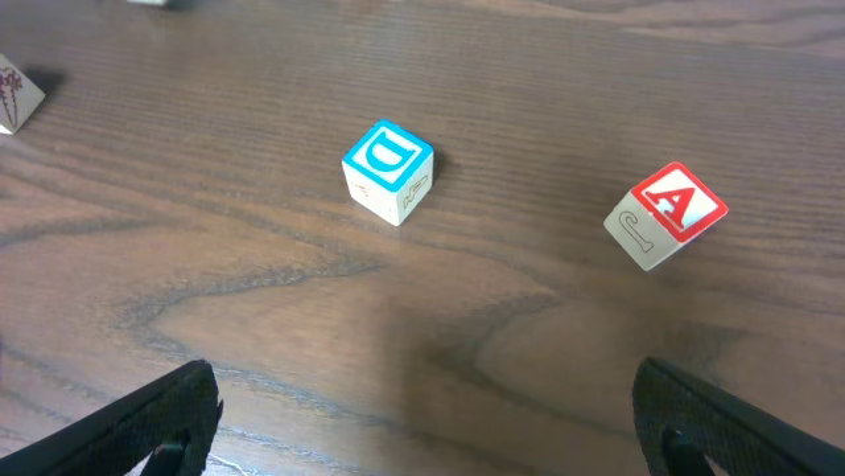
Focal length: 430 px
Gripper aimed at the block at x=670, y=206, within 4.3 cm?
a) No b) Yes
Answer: a
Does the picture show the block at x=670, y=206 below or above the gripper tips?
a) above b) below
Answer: a
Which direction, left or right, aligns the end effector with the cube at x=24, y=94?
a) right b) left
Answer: b
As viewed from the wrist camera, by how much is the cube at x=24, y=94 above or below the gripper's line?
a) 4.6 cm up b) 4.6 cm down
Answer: a
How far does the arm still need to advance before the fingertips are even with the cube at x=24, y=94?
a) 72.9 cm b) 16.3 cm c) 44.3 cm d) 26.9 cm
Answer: b
